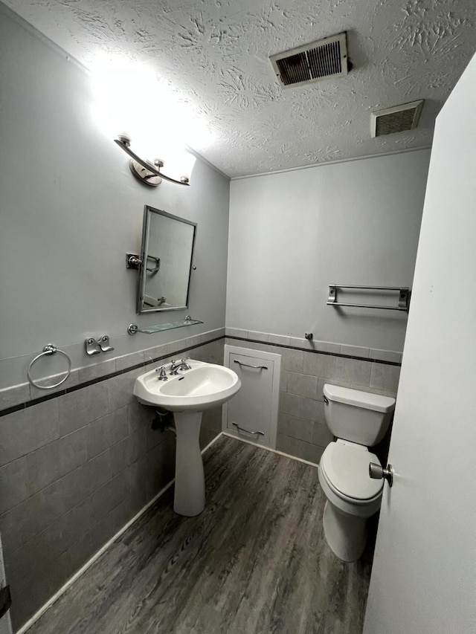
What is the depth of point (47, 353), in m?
1.015
